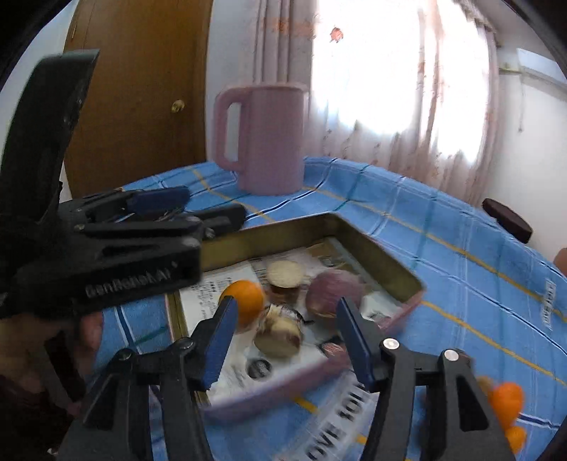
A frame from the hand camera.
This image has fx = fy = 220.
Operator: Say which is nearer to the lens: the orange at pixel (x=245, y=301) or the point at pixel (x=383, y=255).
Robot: orange
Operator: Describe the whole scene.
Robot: A black gripper reaches over a table covered with a blue checked cloth, where a shallow container holds several rounded items on a printed sheet. A pink jug stands behind the container, and more orange items sit at the lower right. A wooden door and a bright curtained window are in the background.
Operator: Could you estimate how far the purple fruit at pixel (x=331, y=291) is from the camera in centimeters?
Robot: 15.4
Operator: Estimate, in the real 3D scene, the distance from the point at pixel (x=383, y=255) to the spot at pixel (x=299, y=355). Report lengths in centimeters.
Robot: 12.4
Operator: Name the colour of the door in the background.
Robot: The door is brown.
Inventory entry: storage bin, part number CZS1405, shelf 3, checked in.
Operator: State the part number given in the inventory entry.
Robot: The part number is CZS1405.
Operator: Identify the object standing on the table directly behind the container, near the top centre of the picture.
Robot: It is a jug with a handle on its left side.
